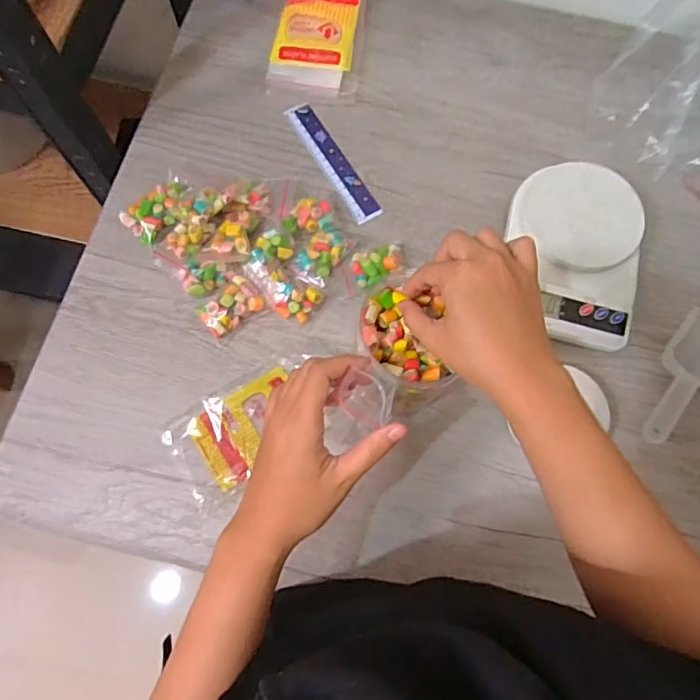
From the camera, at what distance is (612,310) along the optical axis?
0.498 meters

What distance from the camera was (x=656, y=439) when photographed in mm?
455

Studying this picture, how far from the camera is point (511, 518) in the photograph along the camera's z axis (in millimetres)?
453

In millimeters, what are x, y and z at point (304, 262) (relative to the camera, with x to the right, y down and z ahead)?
(-44, -84, 501)

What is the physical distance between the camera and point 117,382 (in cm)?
47.6

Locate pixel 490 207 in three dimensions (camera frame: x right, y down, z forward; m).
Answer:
(0.145, -0.147, 0.539)

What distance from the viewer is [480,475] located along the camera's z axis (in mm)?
467

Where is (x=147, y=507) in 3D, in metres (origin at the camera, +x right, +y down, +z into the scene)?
(-0.172, 0.133, 0.447)

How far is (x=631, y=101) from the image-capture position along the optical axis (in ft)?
1.850

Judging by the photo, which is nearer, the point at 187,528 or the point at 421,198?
the point at 187,528

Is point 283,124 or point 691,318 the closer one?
point 691,318

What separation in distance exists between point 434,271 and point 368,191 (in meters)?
0.233

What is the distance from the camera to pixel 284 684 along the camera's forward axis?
0.200 m

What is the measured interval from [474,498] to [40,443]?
0.375 meters

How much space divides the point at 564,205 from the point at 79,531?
20.53 inches

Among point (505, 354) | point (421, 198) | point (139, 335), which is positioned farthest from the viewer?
point (421, 198)

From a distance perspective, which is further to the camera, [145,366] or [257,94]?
[257,94]

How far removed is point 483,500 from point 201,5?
62.3 cm

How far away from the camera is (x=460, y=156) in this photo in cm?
55.9

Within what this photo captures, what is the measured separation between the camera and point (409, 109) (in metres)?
0.571

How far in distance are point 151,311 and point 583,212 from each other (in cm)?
41.7

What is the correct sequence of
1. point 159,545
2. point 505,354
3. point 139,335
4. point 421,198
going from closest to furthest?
1. point 505,354
2. point 159,545
3. point 139,335
4. point 421,198

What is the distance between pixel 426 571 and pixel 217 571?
198mm
